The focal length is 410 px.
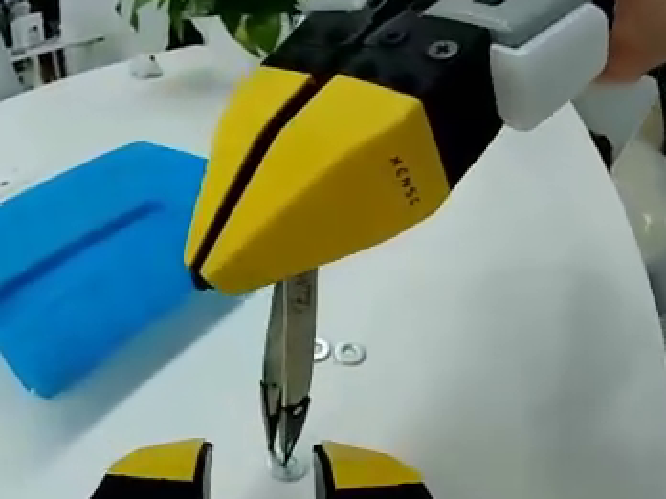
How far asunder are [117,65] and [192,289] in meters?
0.961

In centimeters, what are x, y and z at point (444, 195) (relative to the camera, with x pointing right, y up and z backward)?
(2.1, 1.0, -7.3)

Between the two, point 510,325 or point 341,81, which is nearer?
point 341,81

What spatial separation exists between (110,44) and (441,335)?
3.105 meters

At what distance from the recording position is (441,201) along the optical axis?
7.4 centimetres

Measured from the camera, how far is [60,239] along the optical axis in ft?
0.742

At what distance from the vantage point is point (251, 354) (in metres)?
0.188

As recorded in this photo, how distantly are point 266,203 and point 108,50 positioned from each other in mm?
3163

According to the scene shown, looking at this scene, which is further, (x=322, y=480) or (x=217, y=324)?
(x=217, y=324)

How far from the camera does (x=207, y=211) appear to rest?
0.075 metres

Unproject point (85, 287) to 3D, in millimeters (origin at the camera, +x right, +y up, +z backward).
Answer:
(-104, -17, -147)

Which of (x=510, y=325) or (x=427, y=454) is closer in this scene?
(x=427, y=454)

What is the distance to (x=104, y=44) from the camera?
7.722ft

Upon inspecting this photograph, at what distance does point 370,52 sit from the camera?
6.9 centimetres

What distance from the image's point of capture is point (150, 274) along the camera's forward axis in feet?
0.596

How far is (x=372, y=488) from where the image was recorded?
8.2 centimetres

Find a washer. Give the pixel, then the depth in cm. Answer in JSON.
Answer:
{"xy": [288, 469], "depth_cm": 14.1}

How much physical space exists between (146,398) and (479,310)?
0.185 metres
